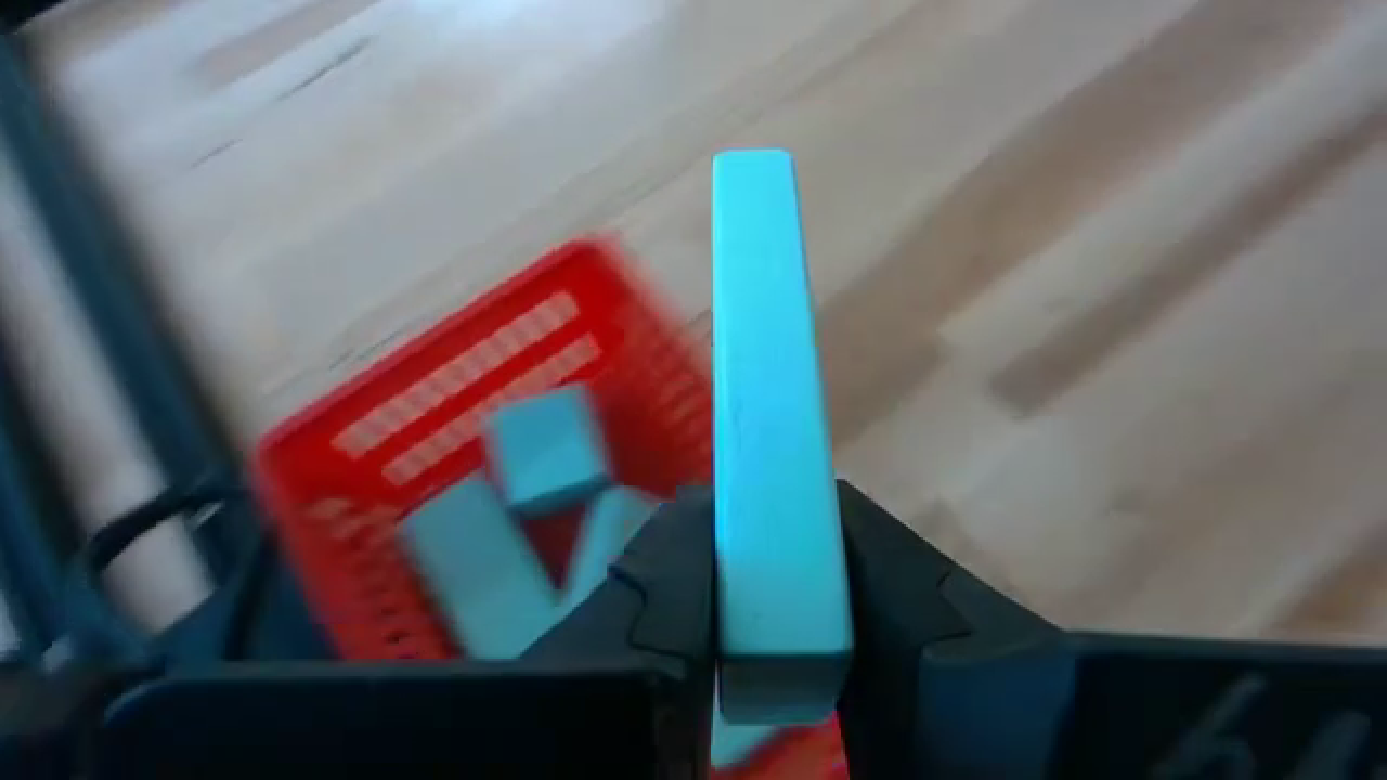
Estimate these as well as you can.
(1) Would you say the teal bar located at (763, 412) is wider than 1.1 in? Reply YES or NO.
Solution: NO
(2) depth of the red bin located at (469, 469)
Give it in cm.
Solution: approximately 22.3 cm
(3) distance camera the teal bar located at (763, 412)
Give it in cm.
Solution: approximately 9.4 cm
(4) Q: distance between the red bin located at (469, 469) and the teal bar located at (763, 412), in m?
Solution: approximately 0.154 m
